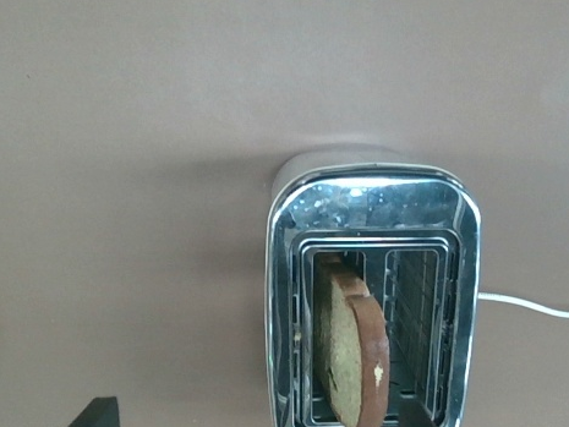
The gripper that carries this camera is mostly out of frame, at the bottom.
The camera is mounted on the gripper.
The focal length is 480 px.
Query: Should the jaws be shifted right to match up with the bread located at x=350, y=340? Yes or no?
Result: Yes
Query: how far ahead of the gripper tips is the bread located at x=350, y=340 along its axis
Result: 15 centimeters
